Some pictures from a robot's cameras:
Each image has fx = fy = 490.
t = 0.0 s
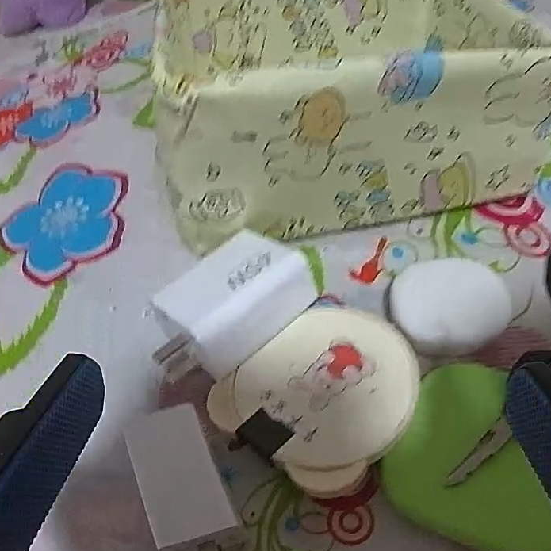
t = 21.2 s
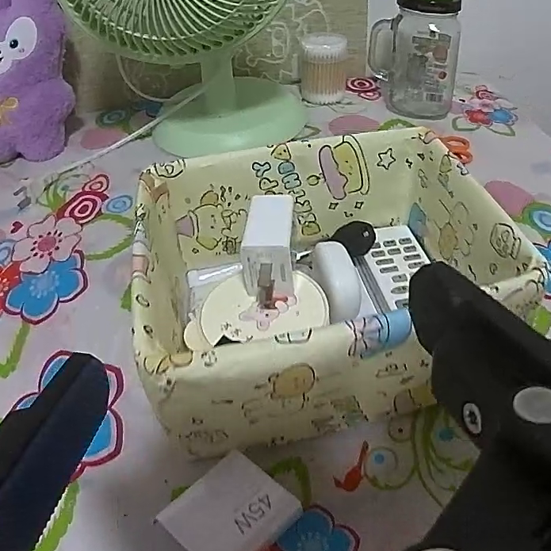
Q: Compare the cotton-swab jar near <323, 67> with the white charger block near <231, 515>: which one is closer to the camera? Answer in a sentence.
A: The white charger block is closer.
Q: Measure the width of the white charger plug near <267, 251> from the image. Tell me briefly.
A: Around 2.7 cm across.
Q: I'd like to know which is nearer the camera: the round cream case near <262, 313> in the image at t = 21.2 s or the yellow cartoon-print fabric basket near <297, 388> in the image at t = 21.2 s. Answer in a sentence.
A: The yellow cartoon-print fabric basket is closest.
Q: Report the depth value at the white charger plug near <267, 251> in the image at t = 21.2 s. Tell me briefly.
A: About 25.5 cm from the camera.
